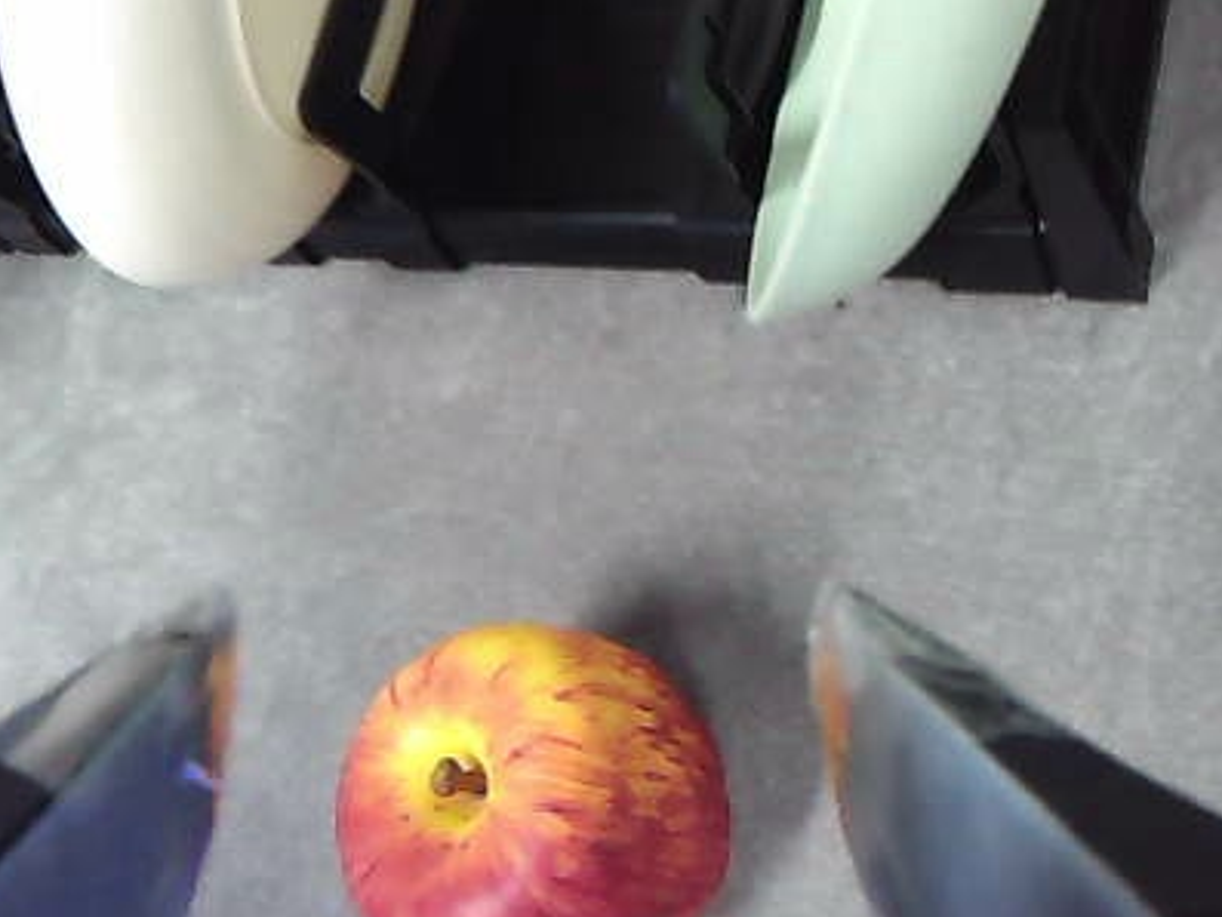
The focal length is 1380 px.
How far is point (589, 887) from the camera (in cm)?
24.2
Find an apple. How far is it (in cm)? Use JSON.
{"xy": [524, 807], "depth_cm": 24.7}
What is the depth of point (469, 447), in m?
0.362
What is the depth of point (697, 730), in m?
0.276
